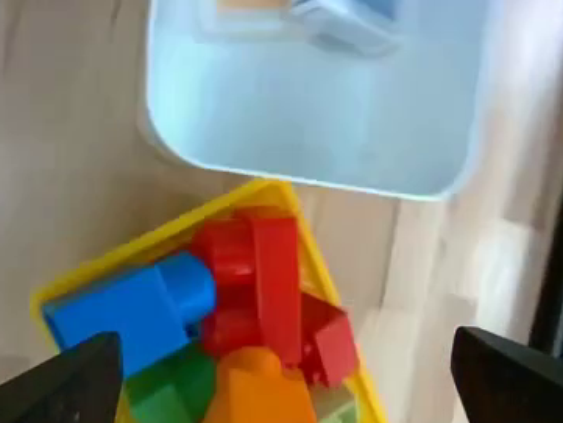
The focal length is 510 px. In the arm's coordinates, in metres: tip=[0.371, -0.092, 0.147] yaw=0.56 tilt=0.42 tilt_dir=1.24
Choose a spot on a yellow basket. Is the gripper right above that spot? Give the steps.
Yellow basket: at (356, 403)
Going straight down, the gripper lands at: (206, 299)
Offset right in the picture ≈ 0.082 m
Offset up in the picture ≈ -0.058 m
Picture right, in the arm's axes = (cos(yaw), sin(yaw)) = (cos(0.56), sin(0.56)) = (0.847, 0.531)
Picture up, in the arm's axes = (-sin(yaw), cos(yaw)) = (-0.531, 0.847)
Move = offset right × picture right + offset up × picture up = 0.082 × (0.847, 0.531) + (-0.058) × (-0.531, 0.847) = (0.100, -0.006) m
Goal = tip + move = (0.371, -0.092) + (0.100, -0.006) = (0.471, -0.098) m
Length of the move = √(0.100² + (-0.006)²) = 0.100 m
Lined up (within 0.02 m)? 0.100 ≥ 0.02, so no
